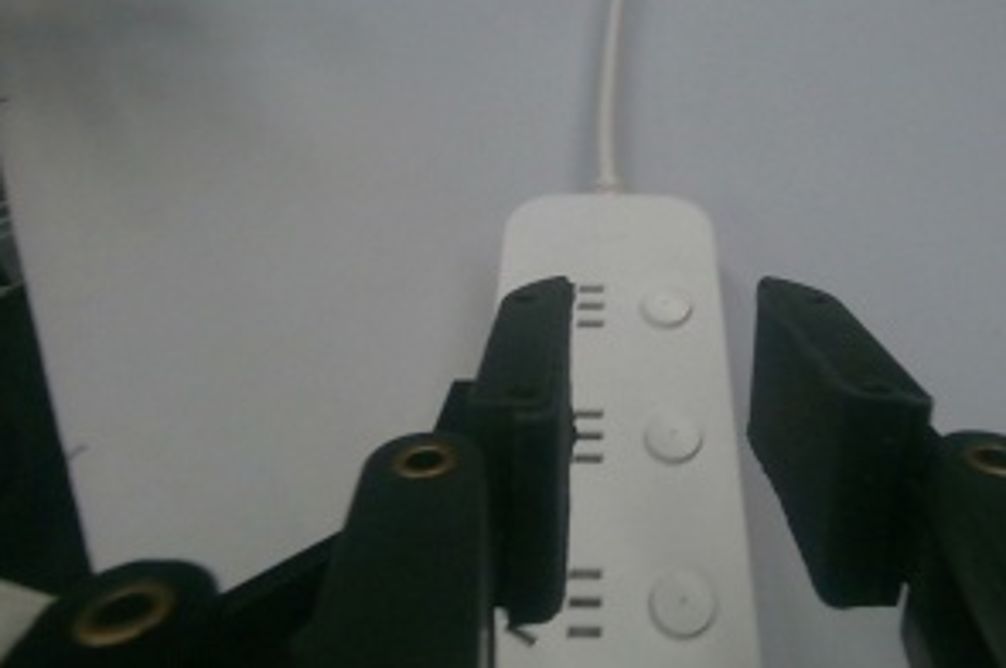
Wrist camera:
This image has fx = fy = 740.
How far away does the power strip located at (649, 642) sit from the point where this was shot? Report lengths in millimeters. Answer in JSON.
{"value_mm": 163}
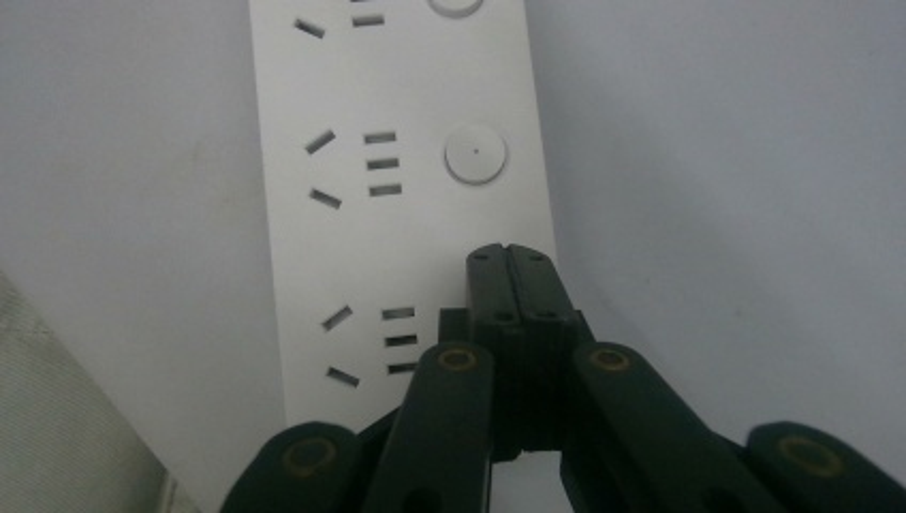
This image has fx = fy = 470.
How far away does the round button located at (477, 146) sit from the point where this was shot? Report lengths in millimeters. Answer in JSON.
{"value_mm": 108}
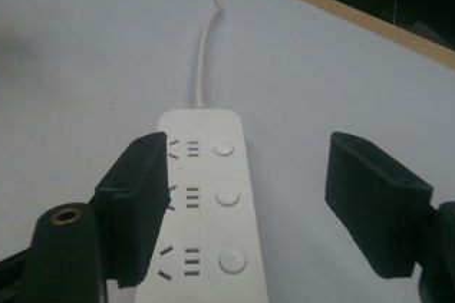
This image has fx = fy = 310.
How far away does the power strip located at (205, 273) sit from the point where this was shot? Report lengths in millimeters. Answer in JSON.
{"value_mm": 165}
